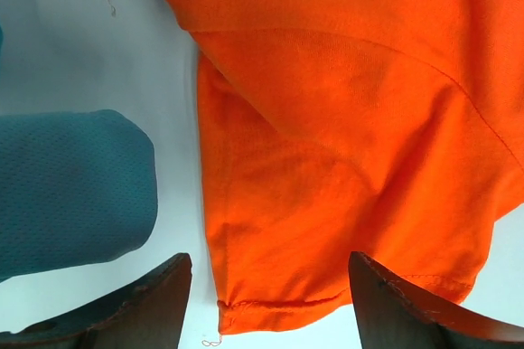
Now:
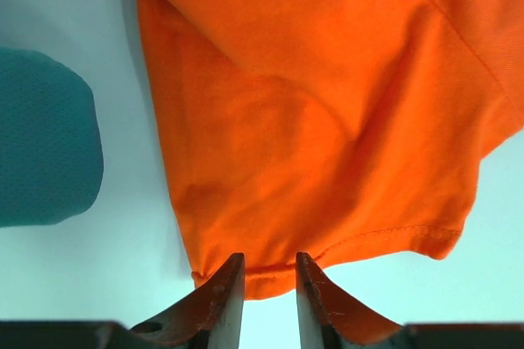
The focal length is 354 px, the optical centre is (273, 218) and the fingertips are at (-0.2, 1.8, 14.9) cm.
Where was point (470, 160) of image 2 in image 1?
[484, 221]
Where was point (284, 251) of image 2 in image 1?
[303, 289]
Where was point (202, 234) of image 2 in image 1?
[231, 268]
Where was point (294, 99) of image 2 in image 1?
[324, 156]
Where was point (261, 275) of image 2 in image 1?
[281, 309]
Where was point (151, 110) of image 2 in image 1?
[197, 157]
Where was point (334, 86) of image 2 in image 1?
[362, 149]
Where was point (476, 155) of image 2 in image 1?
[491, 217]
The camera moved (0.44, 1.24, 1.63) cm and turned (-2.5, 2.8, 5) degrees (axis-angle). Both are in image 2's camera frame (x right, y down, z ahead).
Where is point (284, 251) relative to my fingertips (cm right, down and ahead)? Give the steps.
In image 1: (303, 289)
Lens distortion: small
Corrected for the turn = (303, 289) rotated by (2.5, -2.8, -5) degrees = (291, 271)
Disparity in y = 271 - 251 = 20 px
Pixels from centre = 271 - 218 = 53 px
Depth = (focal length · move down - pixels from centre · move ahead) / disparity = (354 · 1.24 - 53 · 1.63) / 20 = (438.96 - 86.39) / 20 = 352.57 / 20 = 17.6 cm
Right of the camera = (x - centre x) · depth / focal length = (284 - 273) · 17.6 / 354 = 0.5 cm
Down from the camera = (y - centre y) · depth / focal length = (251 - 218) · 17.6 / 354 = 1.6 cm
Offset = (right, down, depth) - fingertips = (0.5, 1.6, 17.6) - (-0.2, 1.8, 14.9) = (0.7, -0.2, 2.7) cm
Between the fingers? no
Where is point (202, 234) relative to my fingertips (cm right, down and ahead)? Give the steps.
In image 1: (231, 268)
Lens distortion: small
Corrected for the turn = (231, 268) rotated by (2.5, -2.8, -5) degrees = (218, 257)
Disparity in y = 257 - 234 = 23 px
Pixels from centre = 257 - 218 = 39 px
Depth = (focal length · move down - pixels from centre · move ahead) / disparity = (354 · 1.24 - 39 · 1.63) / 23 = (438.96 - 63.57) / 23 = 375.39 / 23 = 16.3 cm
Right of the camera = (x - centre x) · depth / focal length = (202 - 273) · 16.3 / 354 = -3.3 cm
Down from the camera = (y - centre y) · depth / focal length = (234 - 218) · 16.3 / 354 = 0.7 cm
Offset = (right, down, depth) - fingertips = (-3.3, 0.7, 16.3) - (-0.2, 1.8, 14.9) = (-3.1, -1.1, 1.4) cm
Between the fingers? no
